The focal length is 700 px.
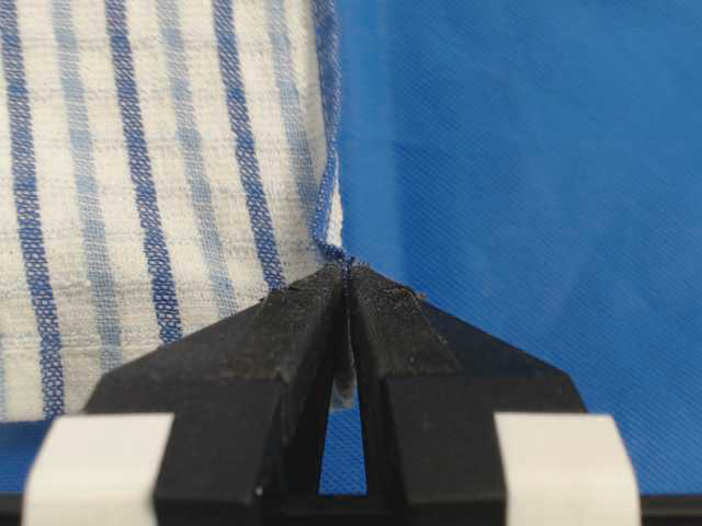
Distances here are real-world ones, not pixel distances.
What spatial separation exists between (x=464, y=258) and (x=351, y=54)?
6.3 cm

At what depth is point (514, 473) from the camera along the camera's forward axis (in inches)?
2.58

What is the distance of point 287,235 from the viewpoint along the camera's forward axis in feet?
0.57

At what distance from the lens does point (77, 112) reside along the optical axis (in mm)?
177

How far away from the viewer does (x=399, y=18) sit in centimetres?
19.5

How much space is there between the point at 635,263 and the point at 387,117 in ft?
0.27

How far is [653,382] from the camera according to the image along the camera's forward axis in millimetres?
191

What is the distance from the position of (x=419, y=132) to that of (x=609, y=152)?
57 mm

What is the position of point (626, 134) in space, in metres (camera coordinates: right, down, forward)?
(0.085, -0.037, 0.205)

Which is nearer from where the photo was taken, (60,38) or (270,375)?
(270,375)

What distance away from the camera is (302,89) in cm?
18.2

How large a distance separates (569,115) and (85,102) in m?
0.13

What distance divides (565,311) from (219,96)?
0.11 meters

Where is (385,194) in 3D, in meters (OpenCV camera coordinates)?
(0.013, -0.017, 0.187)

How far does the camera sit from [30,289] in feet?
0.55

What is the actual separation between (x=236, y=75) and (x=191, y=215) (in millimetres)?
39

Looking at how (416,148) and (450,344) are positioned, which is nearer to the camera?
(450,344)

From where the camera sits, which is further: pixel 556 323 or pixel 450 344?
pixel 556 323

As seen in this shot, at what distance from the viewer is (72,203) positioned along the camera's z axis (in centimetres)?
17.0

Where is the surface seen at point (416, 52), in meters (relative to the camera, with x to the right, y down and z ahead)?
(0.022, -0.058, 0.196)

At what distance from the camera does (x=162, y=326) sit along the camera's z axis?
0.17 metres
